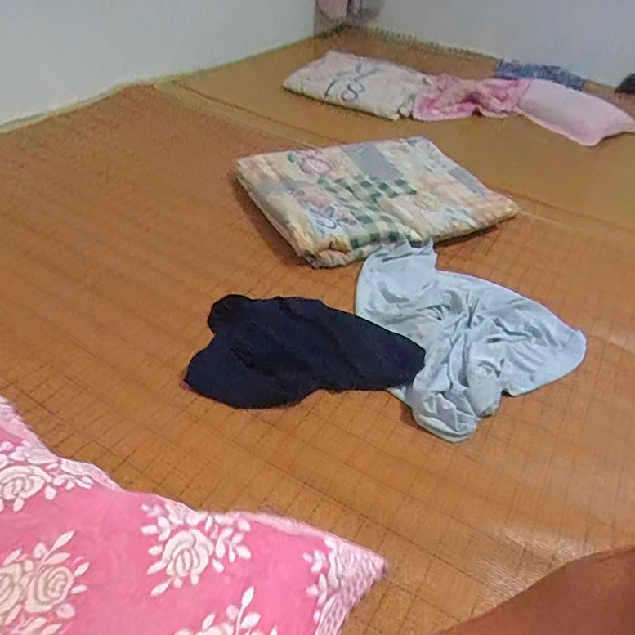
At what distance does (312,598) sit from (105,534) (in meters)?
0.227

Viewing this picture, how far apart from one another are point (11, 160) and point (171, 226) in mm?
491

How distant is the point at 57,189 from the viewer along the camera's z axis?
3.913 ft

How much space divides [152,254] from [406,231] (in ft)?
1.789

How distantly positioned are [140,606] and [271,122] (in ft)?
4.928

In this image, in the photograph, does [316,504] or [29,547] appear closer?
[29,547]

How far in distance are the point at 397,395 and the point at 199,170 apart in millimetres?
838

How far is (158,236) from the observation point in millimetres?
1086

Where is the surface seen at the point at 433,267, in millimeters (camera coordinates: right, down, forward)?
(244, -104, 998)

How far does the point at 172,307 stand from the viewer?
0.909 meters

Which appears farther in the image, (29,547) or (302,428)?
(302,428)

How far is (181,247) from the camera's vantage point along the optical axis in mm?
1040

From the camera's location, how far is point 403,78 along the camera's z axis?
5.673 ft

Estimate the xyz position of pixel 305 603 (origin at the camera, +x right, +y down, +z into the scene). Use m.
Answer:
(-0.013, 0.299, 0.492)

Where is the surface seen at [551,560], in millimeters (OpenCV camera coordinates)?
(288, 299, 574)

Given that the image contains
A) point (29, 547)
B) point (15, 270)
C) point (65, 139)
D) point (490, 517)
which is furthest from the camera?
point (65, 139)

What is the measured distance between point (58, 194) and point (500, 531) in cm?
118.1

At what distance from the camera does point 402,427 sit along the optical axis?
28.60 inches

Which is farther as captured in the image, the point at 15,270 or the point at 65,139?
the point at 65,139

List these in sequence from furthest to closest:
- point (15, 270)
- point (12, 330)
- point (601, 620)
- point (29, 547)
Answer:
point (15, 270)
point (12, 330)
point (29, 547)
point (601, 620)

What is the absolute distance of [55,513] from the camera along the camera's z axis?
1.651 feet

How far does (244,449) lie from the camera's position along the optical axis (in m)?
0.677

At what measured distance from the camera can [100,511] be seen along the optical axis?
0.519 metres
